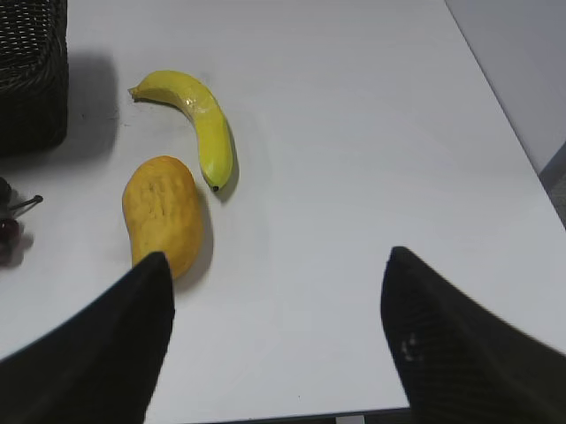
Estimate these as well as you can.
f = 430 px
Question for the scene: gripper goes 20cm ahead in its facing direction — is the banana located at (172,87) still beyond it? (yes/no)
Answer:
Yes.
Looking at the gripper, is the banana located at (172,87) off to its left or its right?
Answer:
Left.
